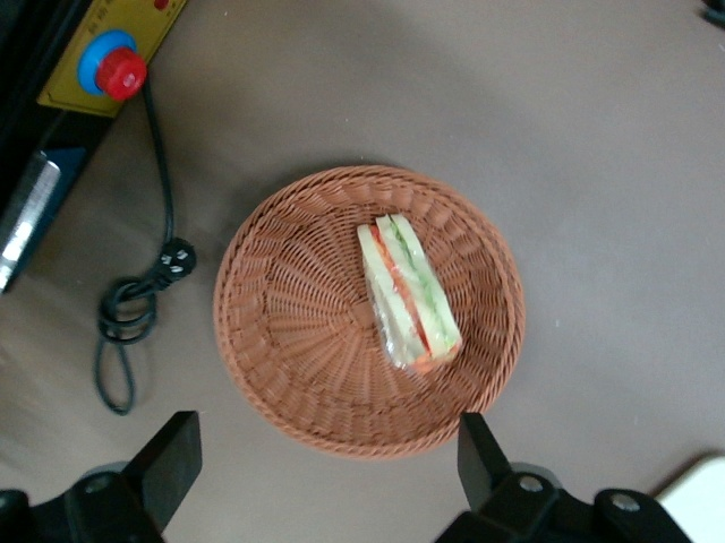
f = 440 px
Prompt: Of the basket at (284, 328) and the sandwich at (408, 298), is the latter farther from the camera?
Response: no

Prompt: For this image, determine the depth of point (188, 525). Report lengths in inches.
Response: 21.6 in

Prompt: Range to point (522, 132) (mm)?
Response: 418 mm

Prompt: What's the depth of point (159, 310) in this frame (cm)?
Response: 47.9 cm

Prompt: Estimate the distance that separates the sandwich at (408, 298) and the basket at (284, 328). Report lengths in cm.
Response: 16.3 cm

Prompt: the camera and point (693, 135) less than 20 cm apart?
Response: no

